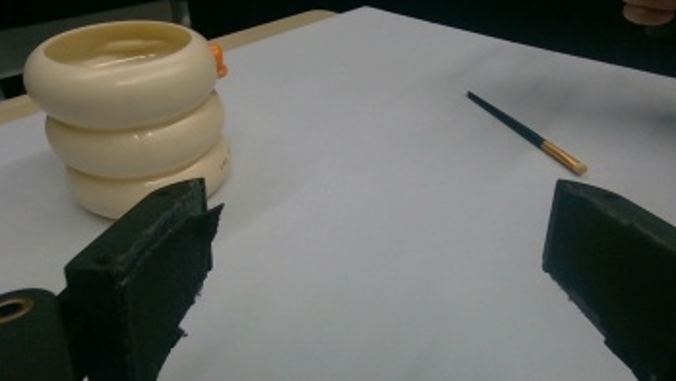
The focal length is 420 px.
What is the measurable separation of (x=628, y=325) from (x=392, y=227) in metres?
0.197

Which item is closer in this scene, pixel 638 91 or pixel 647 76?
pixel 638 91

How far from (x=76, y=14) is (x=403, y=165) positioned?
1733 millimetres

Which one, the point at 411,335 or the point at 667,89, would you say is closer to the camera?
the point at 411,335

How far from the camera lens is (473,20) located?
126.0 centimetres

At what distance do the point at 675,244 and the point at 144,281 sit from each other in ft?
0.286

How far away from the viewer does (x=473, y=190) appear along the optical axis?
0.309m

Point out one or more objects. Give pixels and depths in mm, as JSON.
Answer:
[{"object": "holder", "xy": [128, 115], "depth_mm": 218}, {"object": "chopstick", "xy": [525, 134], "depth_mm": 369}]

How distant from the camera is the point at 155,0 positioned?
1.748m

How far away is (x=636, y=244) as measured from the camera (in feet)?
0.248

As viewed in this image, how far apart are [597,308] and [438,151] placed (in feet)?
0.884

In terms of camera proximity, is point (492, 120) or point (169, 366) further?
point (492, 120)

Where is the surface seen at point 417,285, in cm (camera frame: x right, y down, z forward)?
(4.5, 5.3, 23.8)

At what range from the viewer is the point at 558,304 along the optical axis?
231mm

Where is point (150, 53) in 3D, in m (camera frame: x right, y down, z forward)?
(-0.128, -0.094, 0.283)

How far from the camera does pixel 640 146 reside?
0.367 meters

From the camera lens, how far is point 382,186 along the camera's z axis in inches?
12.11

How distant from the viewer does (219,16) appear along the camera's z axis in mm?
2009
